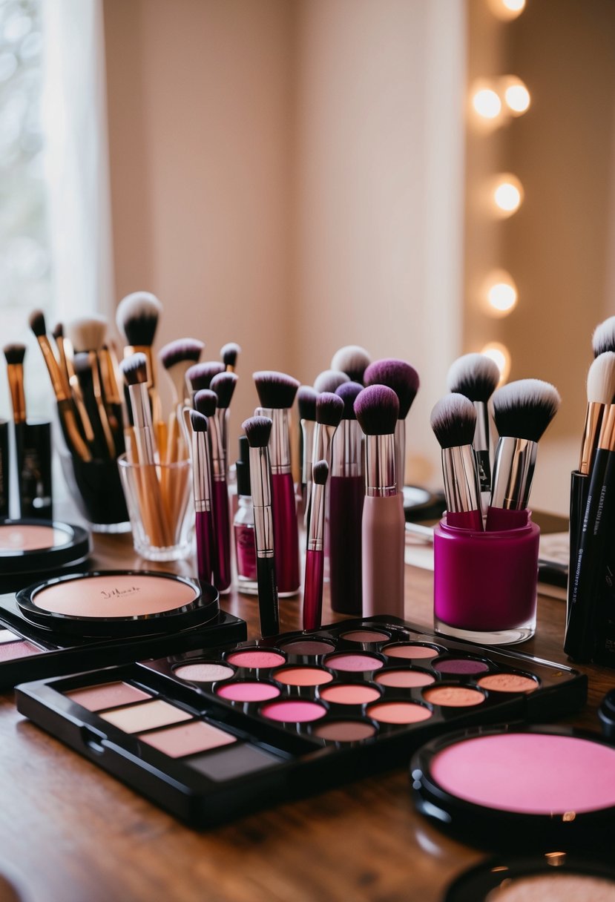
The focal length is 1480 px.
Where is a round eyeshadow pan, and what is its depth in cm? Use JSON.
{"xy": [293, 710], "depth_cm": 54.6}
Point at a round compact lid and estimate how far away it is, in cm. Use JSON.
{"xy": [119, 602], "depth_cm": 68.3}
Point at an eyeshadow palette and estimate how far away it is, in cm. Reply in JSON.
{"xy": [288, 710], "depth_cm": 54.6}
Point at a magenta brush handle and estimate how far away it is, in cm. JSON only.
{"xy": [346, 543], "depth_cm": 69.6}
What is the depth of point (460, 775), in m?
0.499
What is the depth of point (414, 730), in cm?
52.6
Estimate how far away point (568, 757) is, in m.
0.514
